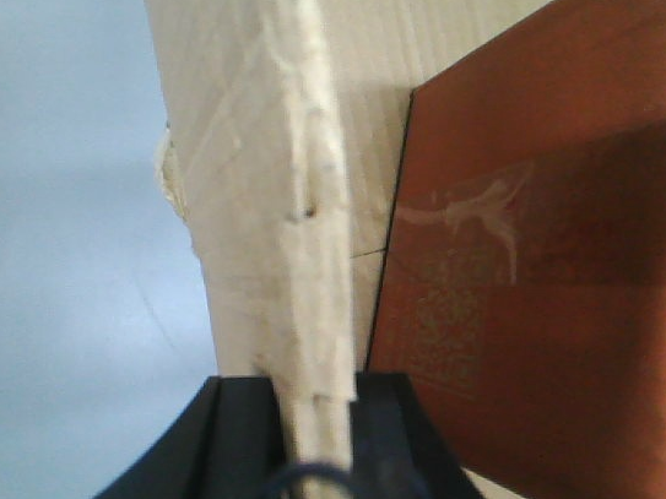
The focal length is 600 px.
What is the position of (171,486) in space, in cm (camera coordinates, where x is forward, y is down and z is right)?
(7.5, 2.9, -2.0)

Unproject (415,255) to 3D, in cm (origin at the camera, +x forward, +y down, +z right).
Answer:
(26.2, 0.3, 3.5)

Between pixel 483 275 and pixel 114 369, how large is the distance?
1.146 m

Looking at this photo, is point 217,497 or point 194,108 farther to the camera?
point 194,108

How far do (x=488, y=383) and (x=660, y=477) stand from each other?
0.070m

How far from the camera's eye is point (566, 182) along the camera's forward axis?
0.711 feet

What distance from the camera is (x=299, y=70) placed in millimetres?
85

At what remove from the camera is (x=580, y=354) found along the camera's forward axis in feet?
0.652

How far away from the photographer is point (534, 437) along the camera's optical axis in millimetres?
211

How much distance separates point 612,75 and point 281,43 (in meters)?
0.160

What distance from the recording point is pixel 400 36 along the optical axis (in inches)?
11.06

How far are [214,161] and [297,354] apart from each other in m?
0.063

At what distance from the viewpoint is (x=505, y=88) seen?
9.64 inches

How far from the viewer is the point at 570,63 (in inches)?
8.77

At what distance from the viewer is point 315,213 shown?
0.087 meters

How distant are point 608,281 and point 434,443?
0.425 ft

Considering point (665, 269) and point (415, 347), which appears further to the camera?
point (415, 347)

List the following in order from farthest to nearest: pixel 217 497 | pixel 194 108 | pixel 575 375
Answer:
pixel 575 375 → pixel 194 108 → pixel 217 497

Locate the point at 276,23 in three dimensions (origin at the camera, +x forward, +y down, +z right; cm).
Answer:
(8.6, -3.3, -0.8)

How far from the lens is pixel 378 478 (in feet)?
0.255

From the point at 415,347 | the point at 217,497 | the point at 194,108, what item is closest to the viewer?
the point at 217,497
